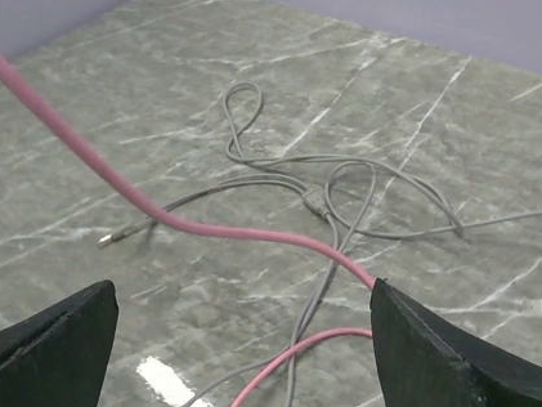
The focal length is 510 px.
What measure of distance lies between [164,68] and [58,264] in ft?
1.05

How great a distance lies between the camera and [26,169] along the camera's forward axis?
1.765 feet

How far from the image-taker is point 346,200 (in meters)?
0.45

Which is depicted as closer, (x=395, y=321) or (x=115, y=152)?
(x=395, y=321)

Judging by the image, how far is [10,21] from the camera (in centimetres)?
72.3

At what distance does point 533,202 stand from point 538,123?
11.0cm

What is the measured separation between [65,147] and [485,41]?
0.48 meters

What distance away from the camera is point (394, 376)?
12.1 centimetres

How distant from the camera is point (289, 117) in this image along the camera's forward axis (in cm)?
54.4

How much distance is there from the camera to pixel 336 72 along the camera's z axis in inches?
23.47

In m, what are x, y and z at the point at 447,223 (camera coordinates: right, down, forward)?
(0.143, 0.017, 0.414)

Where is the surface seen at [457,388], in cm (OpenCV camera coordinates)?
(3.1, 3.0, 8.2)

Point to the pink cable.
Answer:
(81, 150)

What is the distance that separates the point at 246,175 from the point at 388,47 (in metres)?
0.27

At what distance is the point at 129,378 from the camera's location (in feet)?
1.14

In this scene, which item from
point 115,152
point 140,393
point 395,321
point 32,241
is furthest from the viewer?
point 115,152

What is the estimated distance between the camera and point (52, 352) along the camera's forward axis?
4.03 inches
